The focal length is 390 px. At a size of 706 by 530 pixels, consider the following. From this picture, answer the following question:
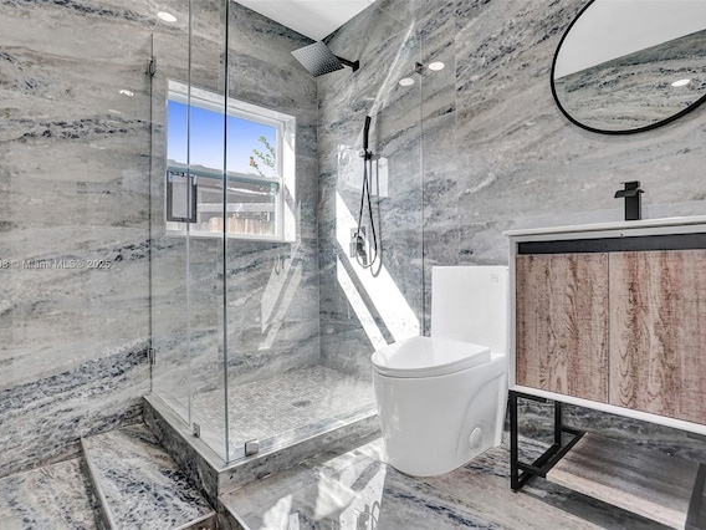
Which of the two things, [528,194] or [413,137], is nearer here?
[528,194]

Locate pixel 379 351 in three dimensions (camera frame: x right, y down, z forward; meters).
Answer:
(0.12, 0.38, 1.73)

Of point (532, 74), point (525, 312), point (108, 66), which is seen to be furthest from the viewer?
point (108, 66)

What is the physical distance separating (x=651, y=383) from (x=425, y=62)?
1.99 metres

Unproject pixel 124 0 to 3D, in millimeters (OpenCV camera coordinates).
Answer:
(-1329, -1537, 2280)

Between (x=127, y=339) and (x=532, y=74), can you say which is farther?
(x=127, y=339)

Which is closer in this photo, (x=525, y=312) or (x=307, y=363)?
(x=525, y=312)

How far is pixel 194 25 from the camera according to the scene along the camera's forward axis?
2095 millimetres

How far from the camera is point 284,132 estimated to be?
239 centimetres

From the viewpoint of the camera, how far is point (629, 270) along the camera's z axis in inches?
48.9

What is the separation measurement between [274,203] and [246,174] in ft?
1.00

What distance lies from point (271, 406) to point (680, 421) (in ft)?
5.57

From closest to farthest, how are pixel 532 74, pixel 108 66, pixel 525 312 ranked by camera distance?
pixel 525 312, pixel 532 74, pixel 108 66

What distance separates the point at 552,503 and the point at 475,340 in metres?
0.72

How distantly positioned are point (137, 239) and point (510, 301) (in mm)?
2057

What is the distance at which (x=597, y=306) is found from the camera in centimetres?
130

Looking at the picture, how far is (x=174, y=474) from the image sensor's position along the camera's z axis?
1.68 metres

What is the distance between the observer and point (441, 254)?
2.24 meters

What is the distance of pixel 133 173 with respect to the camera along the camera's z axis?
230 centimetres

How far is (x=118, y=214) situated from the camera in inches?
88.2

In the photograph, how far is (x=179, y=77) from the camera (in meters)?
2.18

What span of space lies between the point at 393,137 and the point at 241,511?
2030mm

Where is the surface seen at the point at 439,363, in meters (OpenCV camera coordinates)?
(0.33, 0.38, 1.51)
